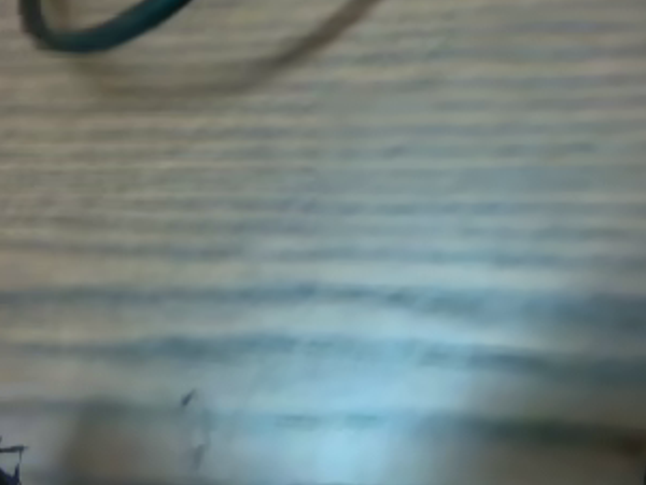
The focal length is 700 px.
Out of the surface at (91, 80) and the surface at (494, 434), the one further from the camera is the surface at (91, 80).
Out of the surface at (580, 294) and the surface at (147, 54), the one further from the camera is the surface at (147, 54).
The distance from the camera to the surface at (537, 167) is 11.6 cm.
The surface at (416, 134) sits 12.2 cm from the camera.
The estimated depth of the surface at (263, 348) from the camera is 11.9 cm.
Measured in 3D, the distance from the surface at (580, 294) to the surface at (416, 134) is 3.8 cm.
